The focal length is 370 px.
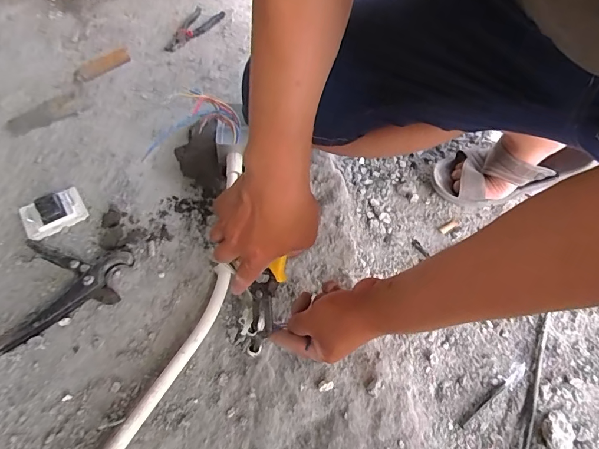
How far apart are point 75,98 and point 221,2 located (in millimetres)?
480

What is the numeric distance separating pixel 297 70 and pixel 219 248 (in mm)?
192

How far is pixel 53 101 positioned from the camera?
78.5cm

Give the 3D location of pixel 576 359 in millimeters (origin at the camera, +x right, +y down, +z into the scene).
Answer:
(340, 166, 418)

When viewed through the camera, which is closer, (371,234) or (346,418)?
(346,418)

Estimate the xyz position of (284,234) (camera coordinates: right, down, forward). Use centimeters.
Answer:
(-1.2, 0.9, 33.2)

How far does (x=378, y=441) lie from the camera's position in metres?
0.38

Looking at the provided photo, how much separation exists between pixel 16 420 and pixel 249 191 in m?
0.36

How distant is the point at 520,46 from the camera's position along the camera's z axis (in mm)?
323

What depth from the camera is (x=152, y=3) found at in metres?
1.06

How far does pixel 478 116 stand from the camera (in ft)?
1.18

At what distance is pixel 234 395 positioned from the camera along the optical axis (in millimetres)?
419

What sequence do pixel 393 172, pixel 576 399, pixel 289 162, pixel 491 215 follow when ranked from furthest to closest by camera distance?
1. pixel 393 172
2. pixel 491 215
3. pixel 576 399
4. pixel 289 162

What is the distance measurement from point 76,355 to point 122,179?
294 mm

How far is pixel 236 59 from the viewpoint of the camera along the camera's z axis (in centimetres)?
84.6

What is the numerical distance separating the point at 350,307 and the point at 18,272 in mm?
481

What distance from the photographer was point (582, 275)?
0.661 ft

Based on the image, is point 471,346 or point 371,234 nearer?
point 471,346

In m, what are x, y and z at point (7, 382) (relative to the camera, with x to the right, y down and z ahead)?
(-0.327, 0.179, 0.448)

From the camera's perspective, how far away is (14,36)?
97.1 centimetres

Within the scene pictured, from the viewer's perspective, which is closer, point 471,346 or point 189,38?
point 471,346

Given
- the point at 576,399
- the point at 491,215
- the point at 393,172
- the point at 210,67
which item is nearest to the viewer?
the point at 576,399

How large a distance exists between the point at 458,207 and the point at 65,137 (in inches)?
27.97
